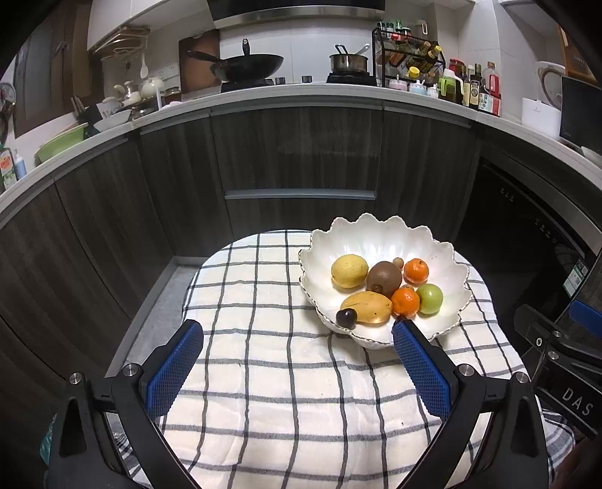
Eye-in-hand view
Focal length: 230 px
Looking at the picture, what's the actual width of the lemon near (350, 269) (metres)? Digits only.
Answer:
0.060
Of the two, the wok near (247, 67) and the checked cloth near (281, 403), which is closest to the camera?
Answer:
checked cloth
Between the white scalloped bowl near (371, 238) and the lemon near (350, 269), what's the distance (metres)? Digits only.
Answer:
0.127
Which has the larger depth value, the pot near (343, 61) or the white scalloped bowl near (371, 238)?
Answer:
pot
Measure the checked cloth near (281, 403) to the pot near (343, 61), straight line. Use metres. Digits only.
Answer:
1.097
